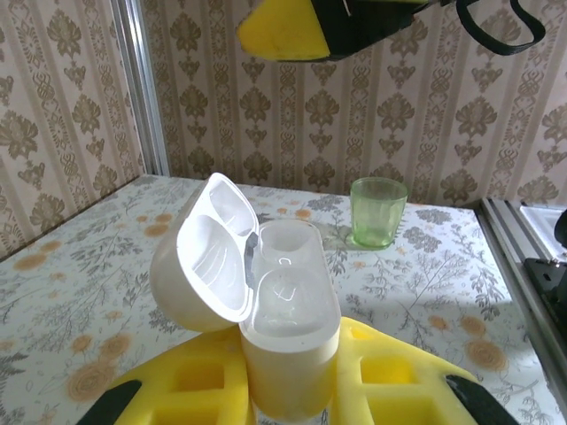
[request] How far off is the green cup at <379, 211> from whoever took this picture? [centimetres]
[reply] 48.8 cm.
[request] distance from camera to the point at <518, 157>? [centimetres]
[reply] 62.8 cm.
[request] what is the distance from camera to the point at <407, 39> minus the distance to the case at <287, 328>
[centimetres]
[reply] 52.1 cm.
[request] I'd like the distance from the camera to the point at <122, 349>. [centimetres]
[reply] 36.7 cm.
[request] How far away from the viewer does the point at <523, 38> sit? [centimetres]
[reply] 51.4 cm.
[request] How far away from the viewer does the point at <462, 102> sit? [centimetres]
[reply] 61.1 cm.
